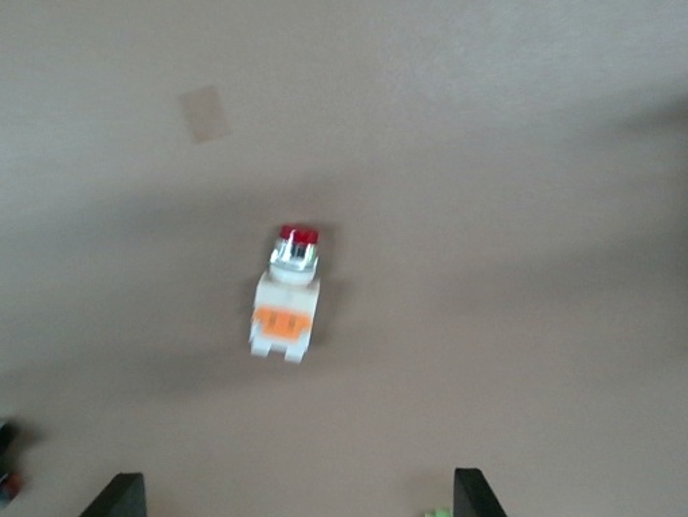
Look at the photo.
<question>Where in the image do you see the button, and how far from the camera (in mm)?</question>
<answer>285,316, 315 mm</answer>
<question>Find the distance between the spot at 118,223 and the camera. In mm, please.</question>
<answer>327 mm</answer>
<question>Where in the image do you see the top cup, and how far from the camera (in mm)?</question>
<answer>not in this picture</answer>
